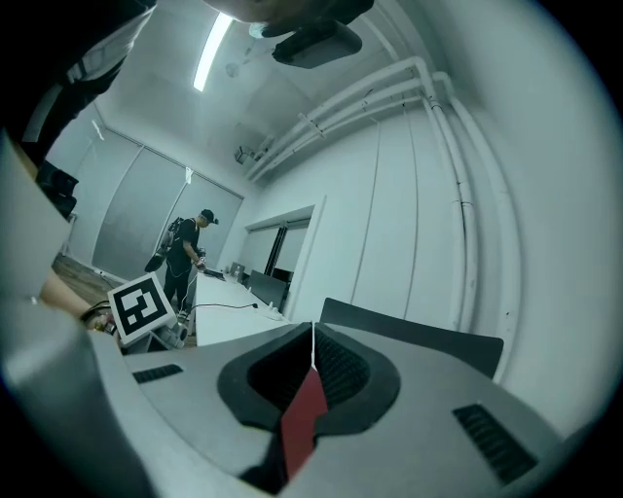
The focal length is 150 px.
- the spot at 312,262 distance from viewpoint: 1163 millimeters
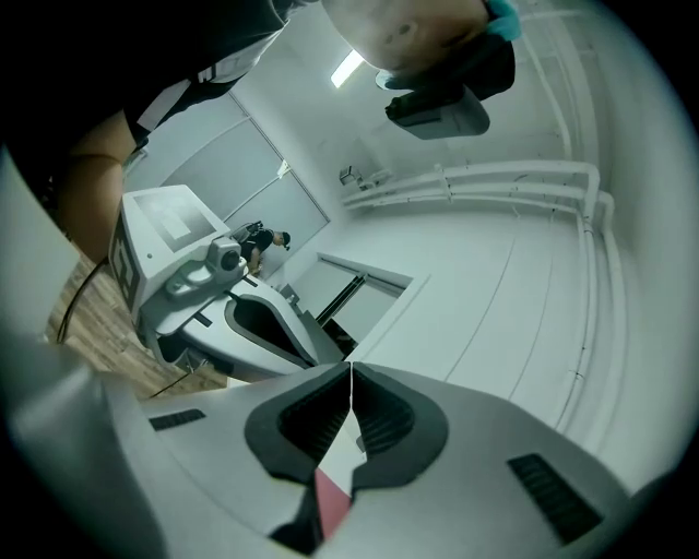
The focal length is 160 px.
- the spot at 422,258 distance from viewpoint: 1381 millimeters
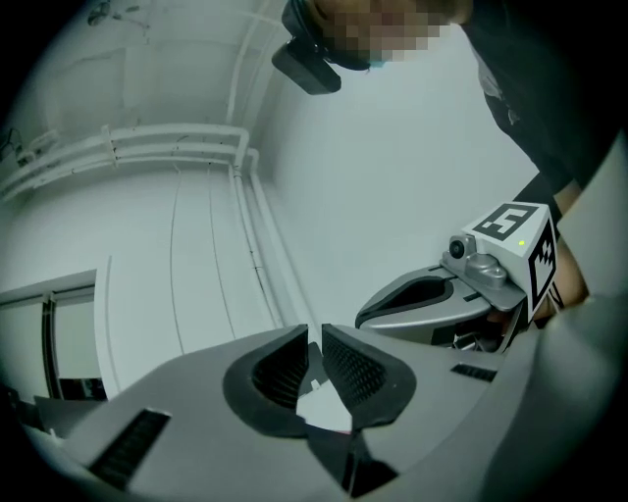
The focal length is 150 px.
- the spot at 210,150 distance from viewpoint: 1048 millimeters
